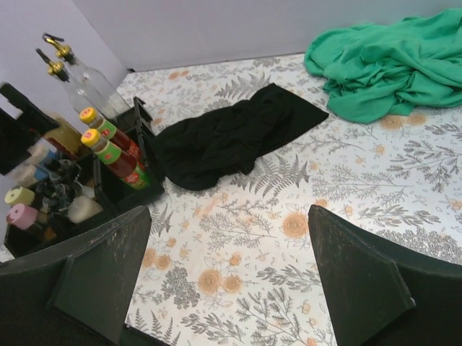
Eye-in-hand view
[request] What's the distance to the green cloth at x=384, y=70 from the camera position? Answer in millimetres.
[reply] Somewhere near 509 mm.
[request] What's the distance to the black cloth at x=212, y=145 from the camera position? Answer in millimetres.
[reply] Somewhere near 549 mm.
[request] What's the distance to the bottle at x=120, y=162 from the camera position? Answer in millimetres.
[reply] Somewhere near 545 mm.
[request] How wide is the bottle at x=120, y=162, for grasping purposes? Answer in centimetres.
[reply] Around 4.3 cm, I'd say.
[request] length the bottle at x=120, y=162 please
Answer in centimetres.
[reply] Probably 16.6 cm.
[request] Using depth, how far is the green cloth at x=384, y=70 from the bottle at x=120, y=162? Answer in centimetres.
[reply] Approximately 51.9 cm.
